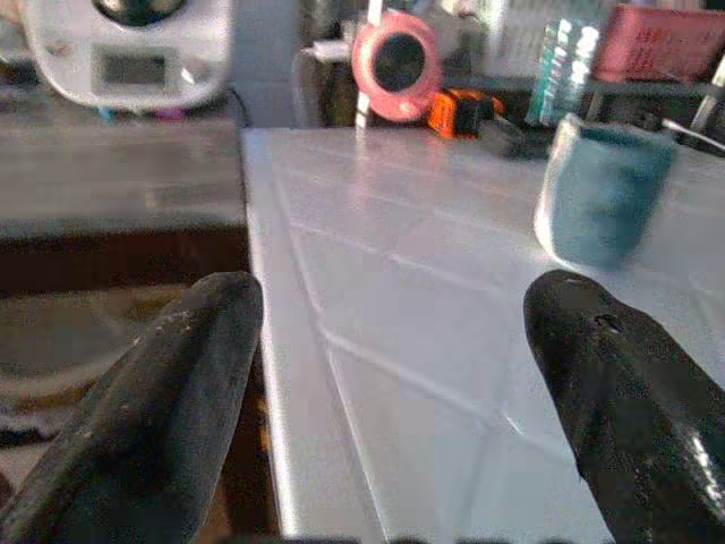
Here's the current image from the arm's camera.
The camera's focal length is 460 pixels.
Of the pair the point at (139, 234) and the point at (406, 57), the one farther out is the point at (406, 57).
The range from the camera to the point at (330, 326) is 269 millimetres.
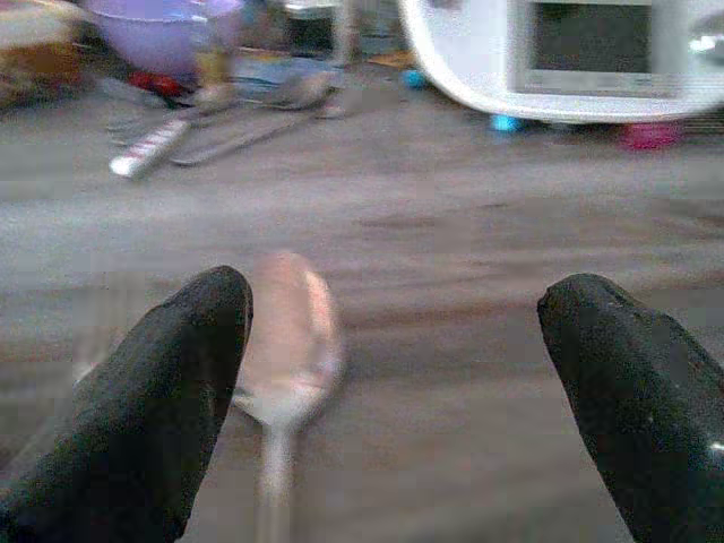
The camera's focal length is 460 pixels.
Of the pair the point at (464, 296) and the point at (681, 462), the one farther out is the point at (464, 296).
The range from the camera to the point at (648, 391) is 65 millimetres.
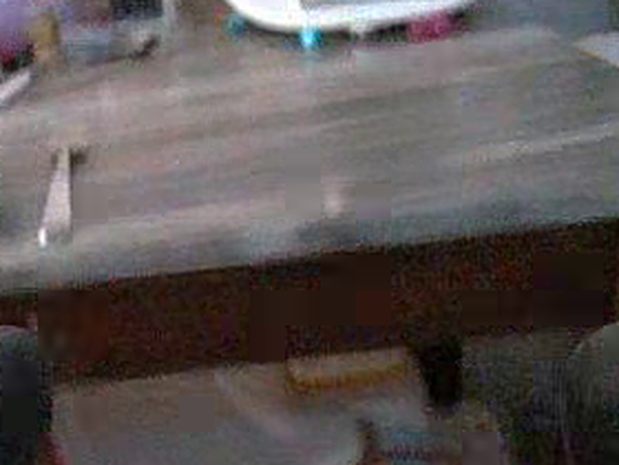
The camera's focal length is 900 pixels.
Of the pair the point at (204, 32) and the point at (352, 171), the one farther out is the point at (204, 32).
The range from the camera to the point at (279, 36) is 838 millimetres.
